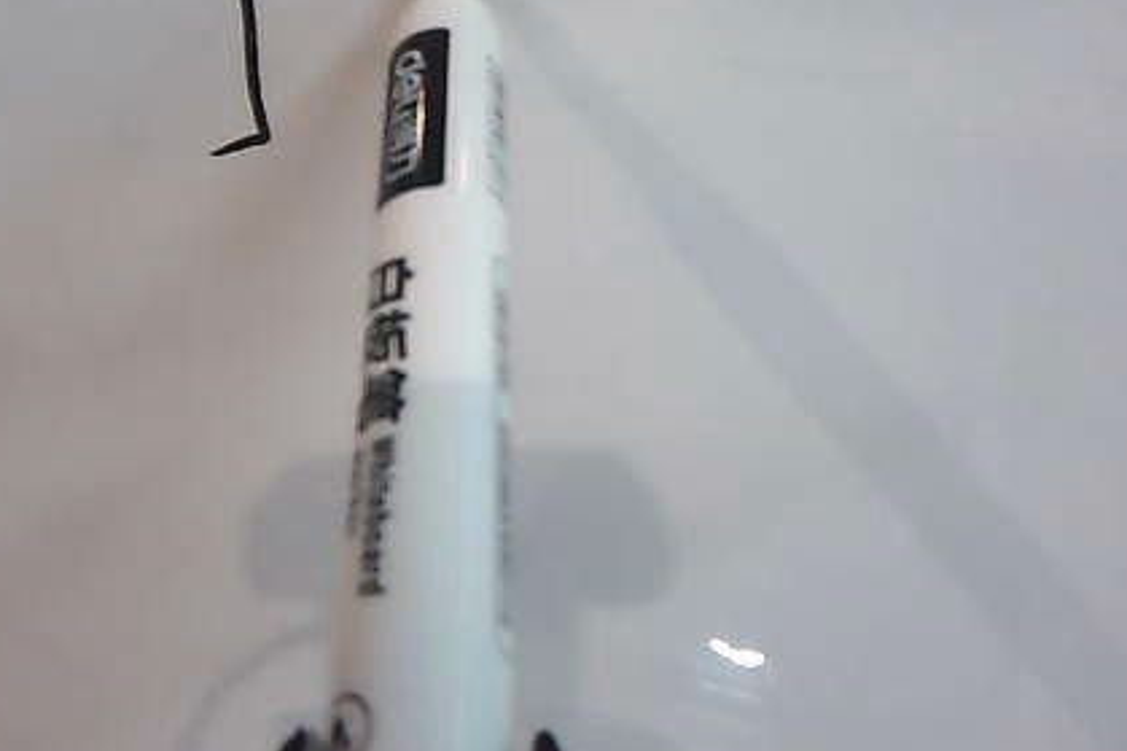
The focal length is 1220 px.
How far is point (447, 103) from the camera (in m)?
0.138
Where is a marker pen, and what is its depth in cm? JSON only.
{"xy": [420, 725], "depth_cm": 9.2}
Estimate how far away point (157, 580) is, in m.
0.285
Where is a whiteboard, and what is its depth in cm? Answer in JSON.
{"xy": [897, 483], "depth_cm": 20.4}
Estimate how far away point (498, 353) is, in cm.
12.3
